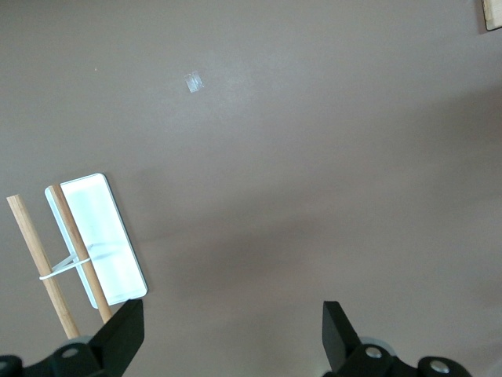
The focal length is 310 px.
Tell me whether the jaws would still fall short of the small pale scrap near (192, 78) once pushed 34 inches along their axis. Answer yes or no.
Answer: No
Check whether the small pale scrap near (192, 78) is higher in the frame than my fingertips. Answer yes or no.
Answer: Yes.
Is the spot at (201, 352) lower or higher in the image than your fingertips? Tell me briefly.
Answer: The spot at (201, 352) is lower in the image.
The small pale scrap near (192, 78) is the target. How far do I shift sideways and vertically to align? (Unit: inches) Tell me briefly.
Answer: 3.6 inches left and 8.6 inches up should do it.
